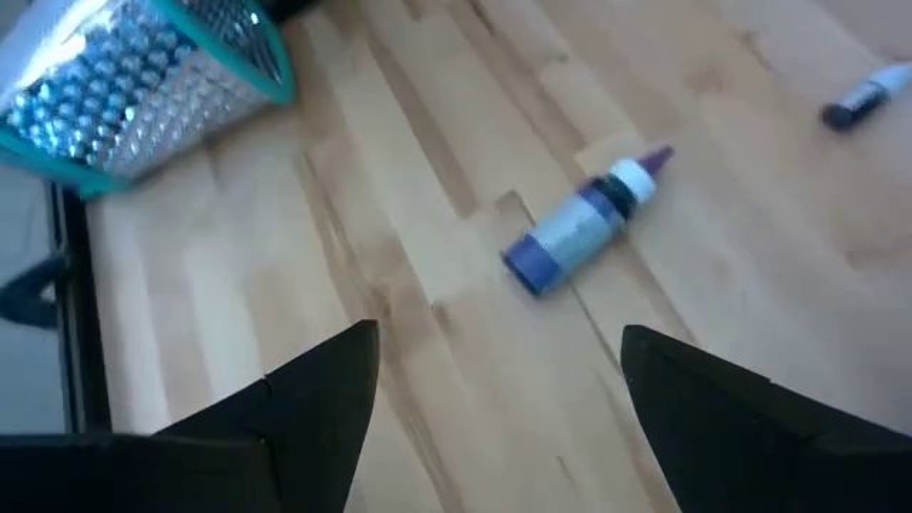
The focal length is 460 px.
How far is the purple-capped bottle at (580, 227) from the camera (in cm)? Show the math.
True size ≈ 12.2 cm
Edge pixels: (519, 278), (672, 151)
Apparent size = √((672 - 519)² + (278 - 151)²) = 199 px
Depth = focal length · true size / apparent size = 460 · 12.2 / 199 = 28.2 cm
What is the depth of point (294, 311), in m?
0.341
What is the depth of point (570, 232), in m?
0.263
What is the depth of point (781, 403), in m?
0.067
